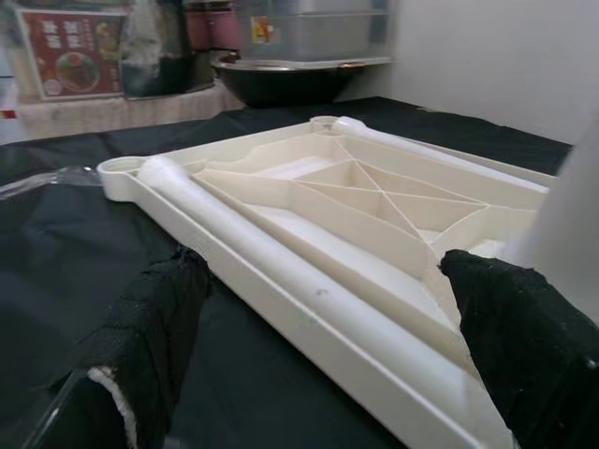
(1) How far does the spot at x=24, y=217 lie from the point of view of this shot? [cm]
Solution: approx. 35.0 cm
(2) So how far away from us is the spot at x=372, y=130 in this picture? [cm]
Solution: approx. 51.5 cm
(3) Which is closer to the camera if you compare the spot at x=170, y=362 and the spot at x=22, y=286?
Solution: the spot at x=170, y=362
